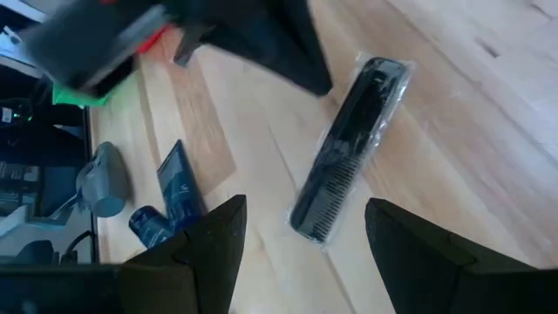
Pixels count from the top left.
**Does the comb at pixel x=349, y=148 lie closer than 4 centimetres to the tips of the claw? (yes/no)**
No

